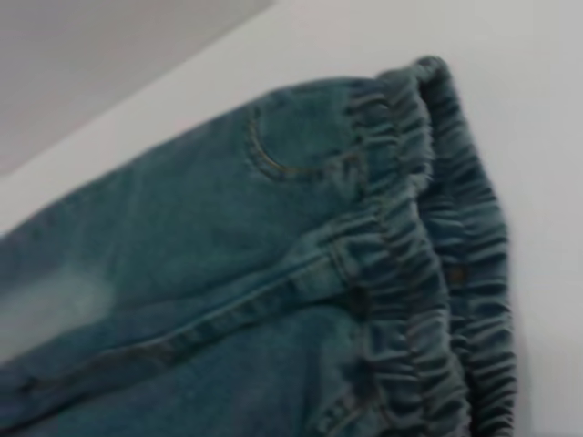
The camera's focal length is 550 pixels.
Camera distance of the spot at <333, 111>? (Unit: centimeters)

~32.3 cm

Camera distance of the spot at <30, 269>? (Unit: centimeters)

~44.0 cm

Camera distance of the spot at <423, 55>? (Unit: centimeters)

~32.1 cm

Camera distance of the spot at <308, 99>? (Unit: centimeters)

~33.7 cm

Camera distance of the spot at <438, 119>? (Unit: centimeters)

~29.0 cm

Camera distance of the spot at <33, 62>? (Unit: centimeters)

~44.7 cm

